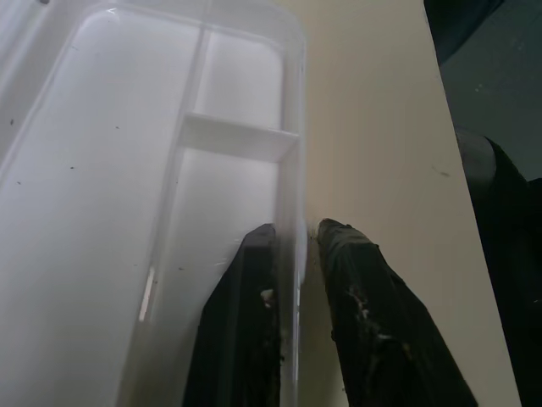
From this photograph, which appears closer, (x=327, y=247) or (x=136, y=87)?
(x=327, y=247)

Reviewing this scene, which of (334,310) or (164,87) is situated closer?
(334,310)

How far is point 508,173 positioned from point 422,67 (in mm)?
182

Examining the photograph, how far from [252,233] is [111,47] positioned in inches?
3.38

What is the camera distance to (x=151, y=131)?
10.7cm

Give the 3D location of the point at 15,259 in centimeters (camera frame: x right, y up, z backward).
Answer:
(-6.4, -1.3, -8.3)

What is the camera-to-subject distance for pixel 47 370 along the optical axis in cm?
7.6

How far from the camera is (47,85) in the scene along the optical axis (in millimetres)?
105

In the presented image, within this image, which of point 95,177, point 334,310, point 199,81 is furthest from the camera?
point 199,81

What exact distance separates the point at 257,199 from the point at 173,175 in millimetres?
27

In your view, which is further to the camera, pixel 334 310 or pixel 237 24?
pixel 237 24

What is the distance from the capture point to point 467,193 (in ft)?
0.431

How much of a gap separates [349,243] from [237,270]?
2.7 cm

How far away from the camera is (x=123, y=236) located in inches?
3.62

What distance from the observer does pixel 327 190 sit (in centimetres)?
11.2

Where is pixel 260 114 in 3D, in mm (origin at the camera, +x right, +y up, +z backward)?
(-3, 34, -120)

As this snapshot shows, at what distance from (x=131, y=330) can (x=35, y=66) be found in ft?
0.289

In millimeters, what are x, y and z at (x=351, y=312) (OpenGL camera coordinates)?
(16, -21, -67)

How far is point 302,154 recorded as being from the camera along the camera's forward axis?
0.358 ft

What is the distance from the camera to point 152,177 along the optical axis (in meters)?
0.101

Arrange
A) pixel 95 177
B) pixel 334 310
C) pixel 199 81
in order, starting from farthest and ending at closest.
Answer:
pixel 199 81 → pixel 95 177 → pixel 334 310

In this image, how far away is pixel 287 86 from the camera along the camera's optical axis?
12.9cm

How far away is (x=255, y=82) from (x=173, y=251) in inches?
2.82
